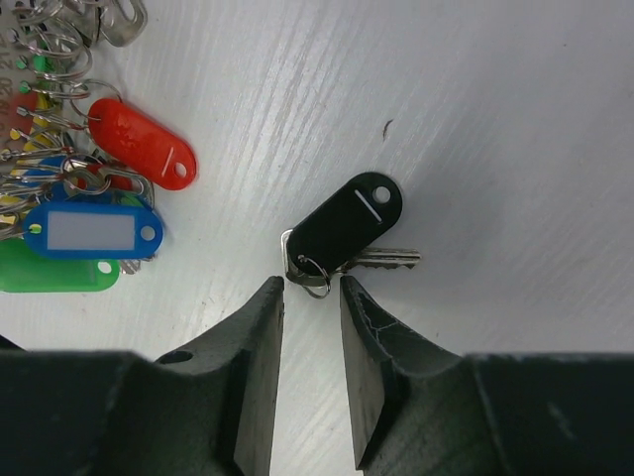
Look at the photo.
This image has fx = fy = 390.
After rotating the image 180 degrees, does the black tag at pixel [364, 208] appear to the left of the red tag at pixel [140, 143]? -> Yes.
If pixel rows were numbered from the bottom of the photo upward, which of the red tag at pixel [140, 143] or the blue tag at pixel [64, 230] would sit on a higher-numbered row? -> The red tag.
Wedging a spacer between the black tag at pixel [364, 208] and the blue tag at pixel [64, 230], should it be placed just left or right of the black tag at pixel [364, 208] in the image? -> Left.
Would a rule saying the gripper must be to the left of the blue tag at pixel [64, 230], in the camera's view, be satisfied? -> No.
